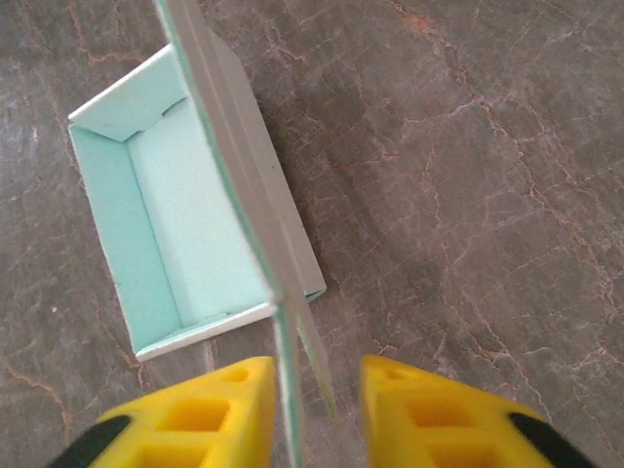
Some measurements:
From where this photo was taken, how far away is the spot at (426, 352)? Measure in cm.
20.6 cm.

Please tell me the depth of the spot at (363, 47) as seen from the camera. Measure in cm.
23.6 cm.

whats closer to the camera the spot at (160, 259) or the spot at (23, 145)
The spot at (160, 259).

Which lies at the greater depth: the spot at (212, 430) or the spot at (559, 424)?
The spot at (559, 424).

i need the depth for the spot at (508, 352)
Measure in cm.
19.7 cm.

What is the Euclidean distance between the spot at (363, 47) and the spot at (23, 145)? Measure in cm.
26.8 cm.

